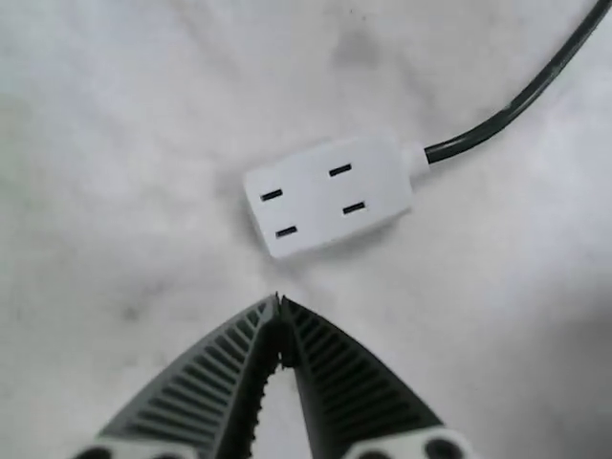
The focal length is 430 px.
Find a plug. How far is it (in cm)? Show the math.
Location: (332, 191)
Edge pixels: (253, 218), (407, 167)
Apparent size = √((407 − 253)² + (218 − 167)²) = 162 px
Real size ≈ 5.5 cm
Distance = focal length × real size ÷ apparent size = 430 × 5.5 ÷ 162 = 14.6 cm
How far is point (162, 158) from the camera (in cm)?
14.7
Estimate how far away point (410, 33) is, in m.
0.132
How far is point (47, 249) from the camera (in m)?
0.159
